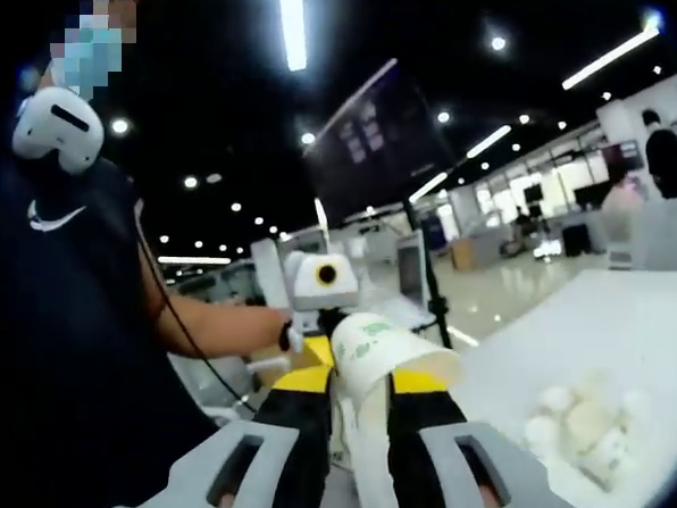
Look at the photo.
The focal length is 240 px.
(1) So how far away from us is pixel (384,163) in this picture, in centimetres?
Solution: 64.8 centimetres
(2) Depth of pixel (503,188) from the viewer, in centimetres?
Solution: 464.7 centimetres
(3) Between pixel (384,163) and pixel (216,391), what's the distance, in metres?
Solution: 1.460 metres
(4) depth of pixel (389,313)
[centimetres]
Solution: 81.7 centimetres
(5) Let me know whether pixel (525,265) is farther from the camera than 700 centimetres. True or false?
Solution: false
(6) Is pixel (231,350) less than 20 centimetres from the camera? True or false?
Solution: false
